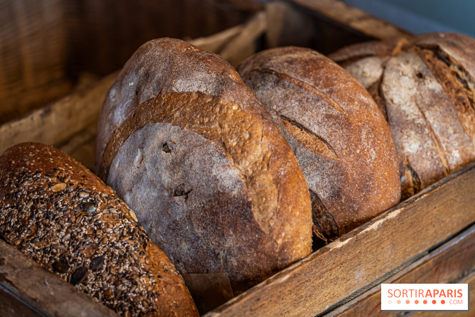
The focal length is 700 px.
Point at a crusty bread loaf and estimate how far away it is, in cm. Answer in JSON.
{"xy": [203, 165], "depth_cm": 64.4}
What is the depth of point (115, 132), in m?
0.731
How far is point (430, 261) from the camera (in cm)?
77.0
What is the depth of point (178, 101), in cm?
66.9
